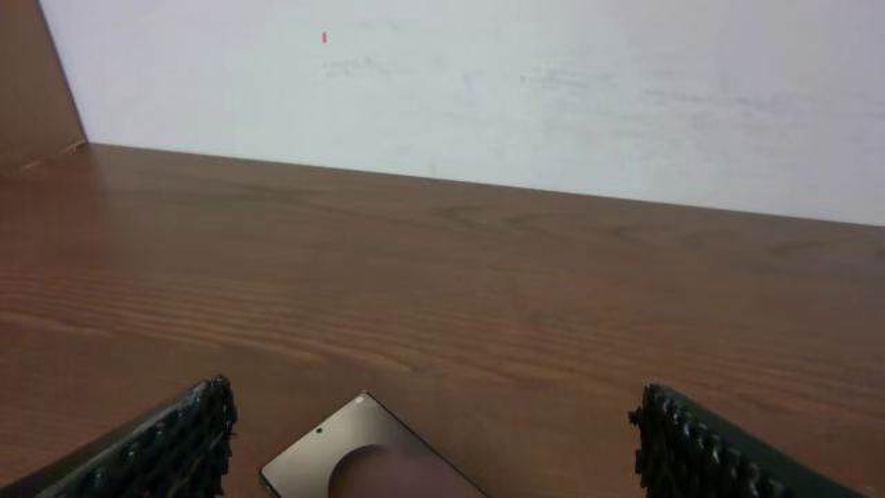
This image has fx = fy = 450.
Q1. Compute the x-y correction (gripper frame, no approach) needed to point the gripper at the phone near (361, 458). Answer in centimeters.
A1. left: 4.6 centimeters and down: 14.1 centimeters

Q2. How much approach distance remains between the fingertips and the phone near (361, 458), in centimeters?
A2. 10.2 centimeters

